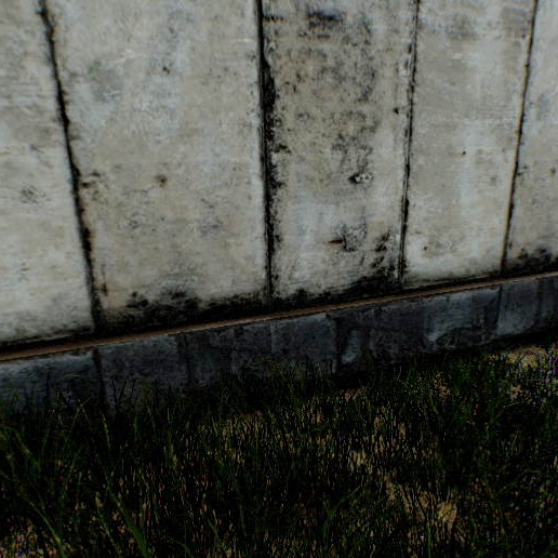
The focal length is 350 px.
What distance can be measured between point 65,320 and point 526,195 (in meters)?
4.13

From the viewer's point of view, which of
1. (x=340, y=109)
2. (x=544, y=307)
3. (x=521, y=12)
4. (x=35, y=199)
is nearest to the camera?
(x=35, y=199)

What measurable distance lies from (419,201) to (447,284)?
89 centimetres

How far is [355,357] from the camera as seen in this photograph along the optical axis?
3124 mm

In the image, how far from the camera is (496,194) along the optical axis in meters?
3.24

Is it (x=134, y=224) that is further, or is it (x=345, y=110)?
(x=345, y=110)

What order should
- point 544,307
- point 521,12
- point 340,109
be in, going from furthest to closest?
point 544,307, point 521,12, point 340,109

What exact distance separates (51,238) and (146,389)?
1.23 m

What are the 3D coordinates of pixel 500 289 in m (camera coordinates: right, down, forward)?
(2.24, 0.10, 3.51)

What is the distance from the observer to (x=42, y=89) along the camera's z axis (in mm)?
1959

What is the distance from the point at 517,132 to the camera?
3134mm

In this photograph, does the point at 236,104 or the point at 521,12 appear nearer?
the point at 236,104

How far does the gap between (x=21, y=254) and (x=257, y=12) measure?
216cm

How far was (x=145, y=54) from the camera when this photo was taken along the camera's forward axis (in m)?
2.07

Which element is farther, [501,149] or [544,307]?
[544,307]

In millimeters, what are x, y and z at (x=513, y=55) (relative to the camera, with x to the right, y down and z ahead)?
(2022, -1932, 2914)

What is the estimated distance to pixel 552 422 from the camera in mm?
2423

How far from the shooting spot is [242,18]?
86.2 inches

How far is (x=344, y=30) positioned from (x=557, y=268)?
3351 mm

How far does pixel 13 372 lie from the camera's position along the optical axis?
2.26 meters

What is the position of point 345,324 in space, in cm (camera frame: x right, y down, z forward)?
(57, 39, 300)

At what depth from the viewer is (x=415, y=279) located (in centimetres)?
318

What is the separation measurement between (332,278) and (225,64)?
5.73ft
